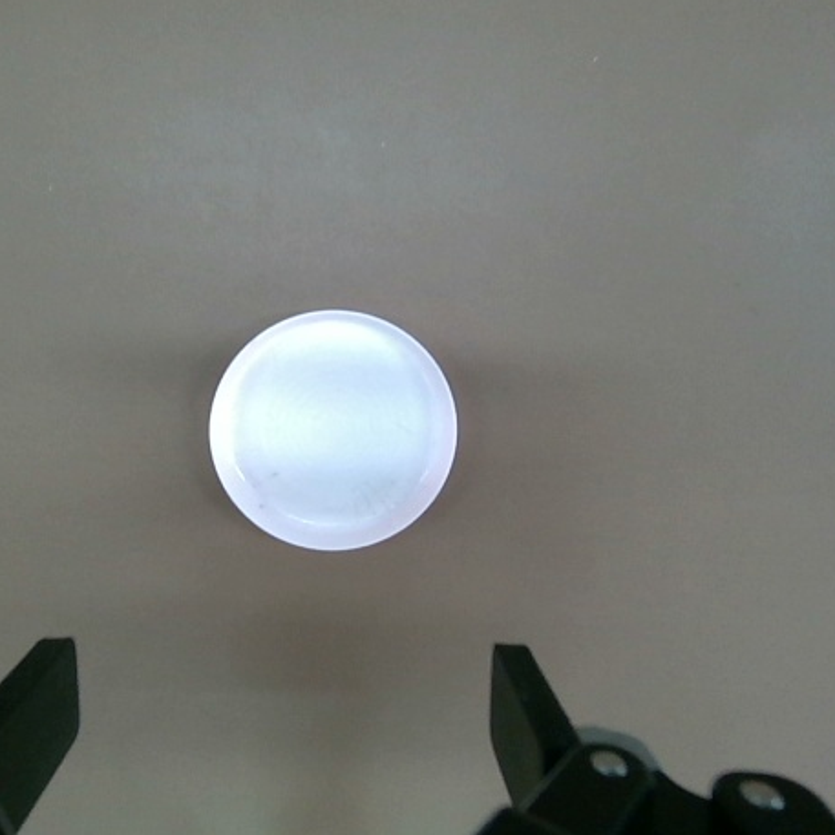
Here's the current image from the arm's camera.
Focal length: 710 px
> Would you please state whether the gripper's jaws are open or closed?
The gripper's jaws are open, with a wide gap between them.
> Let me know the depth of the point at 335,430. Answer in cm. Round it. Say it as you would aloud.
fifty-five centimetres
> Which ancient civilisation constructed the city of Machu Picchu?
Machu Picchu was constructed by the Inca civilisation in the fifteenth century.
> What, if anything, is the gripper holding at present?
The gripper does not appear to be holding anything.
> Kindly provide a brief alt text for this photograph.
Round white object on a plain greyish-brown surface
